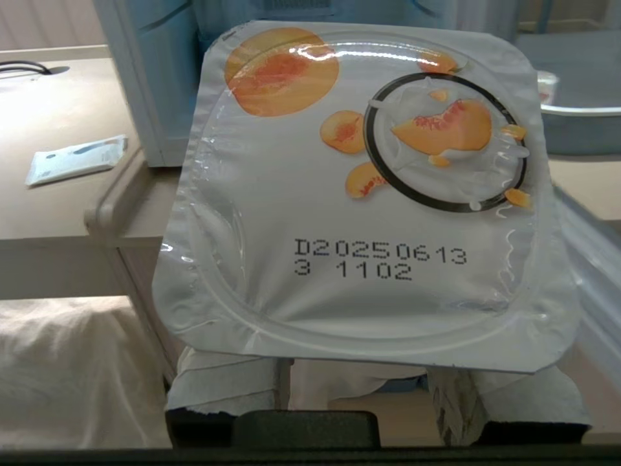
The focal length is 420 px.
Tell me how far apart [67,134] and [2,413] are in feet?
1.832

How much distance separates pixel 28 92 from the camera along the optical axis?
0.836 meters

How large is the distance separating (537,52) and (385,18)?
0.357 m

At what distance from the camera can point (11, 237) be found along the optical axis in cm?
45.5

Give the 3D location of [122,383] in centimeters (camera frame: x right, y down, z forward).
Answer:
(-33.4, 26.8, 75.0)

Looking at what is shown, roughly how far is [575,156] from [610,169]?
4.4 cm

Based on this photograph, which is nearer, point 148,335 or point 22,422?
point 148,335

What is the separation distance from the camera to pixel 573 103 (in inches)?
25.30

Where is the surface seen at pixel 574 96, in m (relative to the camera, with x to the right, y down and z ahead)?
(0.425, -0.221, 0.673)

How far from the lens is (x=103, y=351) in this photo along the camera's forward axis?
74.3 centimetres

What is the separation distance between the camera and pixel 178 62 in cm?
52.7

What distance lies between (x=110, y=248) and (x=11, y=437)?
0.602 metres

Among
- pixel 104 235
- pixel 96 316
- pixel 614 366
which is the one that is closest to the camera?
pixel 614 366

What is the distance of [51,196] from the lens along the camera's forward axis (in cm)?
51.6

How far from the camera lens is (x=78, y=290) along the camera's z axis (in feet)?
1.678

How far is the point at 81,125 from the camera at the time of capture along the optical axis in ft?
2.255

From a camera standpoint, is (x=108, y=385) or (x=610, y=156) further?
(x=108, y=385)
